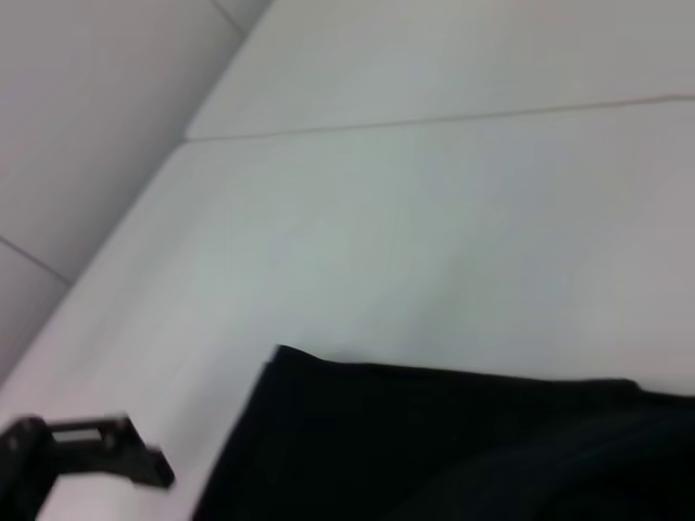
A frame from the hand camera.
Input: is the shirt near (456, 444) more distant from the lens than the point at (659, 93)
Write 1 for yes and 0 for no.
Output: 0
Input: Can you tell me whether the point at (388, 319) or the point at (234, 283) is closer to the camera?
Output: The closer one is the point at (388, 319).
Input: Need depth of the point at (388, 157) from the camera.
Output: Maybe 50 cm.
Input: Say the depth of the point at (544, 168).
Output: Looks like 39 cm.
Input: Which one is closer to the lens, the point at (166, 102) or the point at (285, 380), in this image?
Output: The point at (285, 380).
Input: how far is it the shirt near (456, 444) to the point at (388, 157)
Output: It's about 25 cm.
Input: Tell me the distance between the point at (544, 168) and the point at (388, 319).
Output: 13 cm
